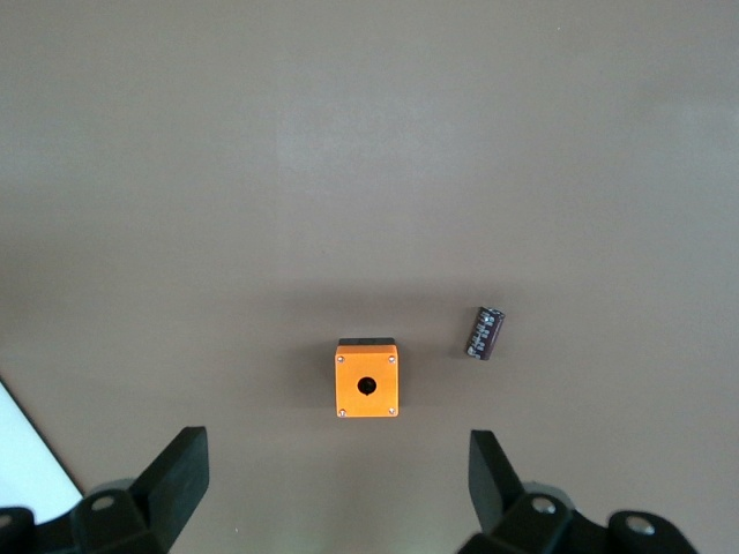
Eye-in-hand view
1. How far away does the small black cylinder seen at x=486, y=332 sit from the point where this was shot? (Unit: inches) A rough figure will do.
Approximately 21 in.
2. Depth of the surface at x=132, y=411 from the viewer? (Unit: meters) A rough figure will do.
Approximately 0.58 m.
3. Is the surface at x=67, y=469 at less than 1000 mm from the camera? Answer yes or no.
Yes.
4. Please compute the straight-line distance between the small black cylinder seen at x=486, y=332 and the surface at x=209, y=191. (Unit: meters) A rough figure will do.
Approximately 0.38 m.
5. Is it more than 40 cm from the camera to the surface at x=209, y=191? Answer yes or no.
Yes.
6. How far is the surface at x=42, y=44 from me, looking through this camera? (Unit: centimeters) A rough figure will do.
Approximately 51 cm.
